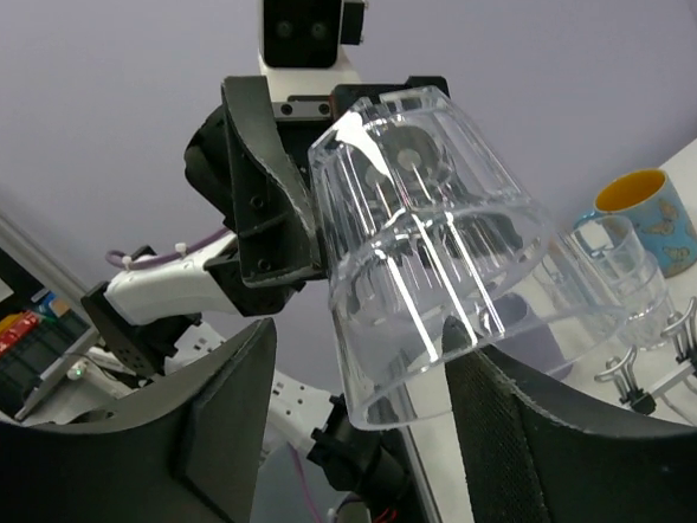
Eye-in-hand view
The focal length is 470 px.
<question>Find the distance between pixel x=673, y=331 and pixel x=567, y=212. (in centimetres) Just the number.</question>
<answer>46.2</answer>
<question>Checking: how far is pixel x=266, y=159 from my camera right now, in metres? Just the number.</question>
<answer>0.182</answer>
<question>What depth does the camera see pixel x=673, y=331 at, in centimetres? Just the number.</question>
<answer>37.2</answer>
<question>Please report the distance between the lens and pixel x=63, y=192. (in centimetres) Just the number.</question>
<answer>71.9</answer>
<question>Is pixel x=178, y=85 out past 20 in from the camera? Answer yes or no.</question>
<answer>Yes</answer>
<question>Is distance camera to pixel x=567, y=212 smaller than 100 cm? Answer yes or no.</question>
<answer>Yes</answer>
